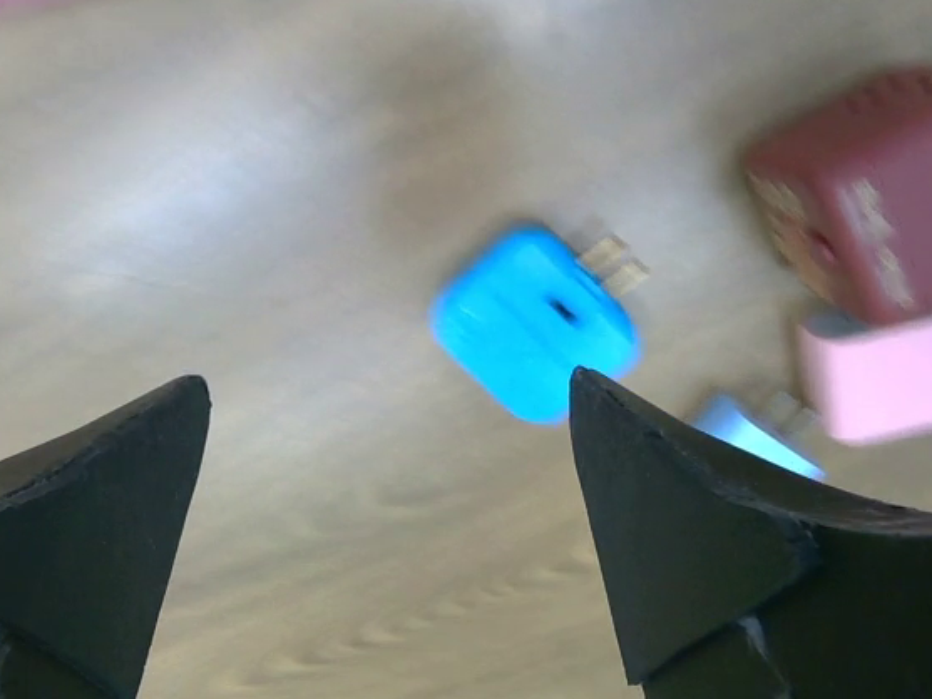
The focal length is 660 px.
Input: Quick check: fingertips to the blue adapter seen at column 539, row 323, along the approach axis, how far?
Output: 0.068 m
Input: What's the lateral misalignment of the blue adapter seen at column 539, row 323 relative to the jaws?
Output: 0.053 m to the right
